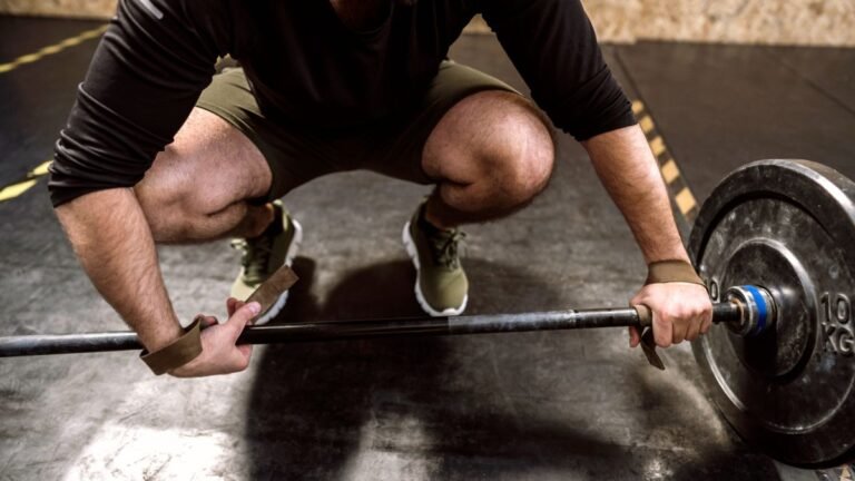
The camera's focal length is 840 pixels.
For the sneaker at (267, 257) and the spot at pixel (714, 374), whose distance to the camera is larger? The sneaker at (267, 257) is farther.
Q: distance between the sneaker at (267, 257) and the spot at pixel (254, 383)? Estimated: 0.27 meters.
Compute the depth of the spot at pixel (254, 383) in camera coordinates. 1.29 meters or so.
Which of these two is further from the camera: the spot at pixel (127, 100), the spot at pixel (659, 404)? The spot at pixel (659, 404) lies farther out.
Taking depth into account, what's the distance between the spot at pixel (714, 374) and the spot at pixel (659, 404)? My estimate is 0.09 meters.
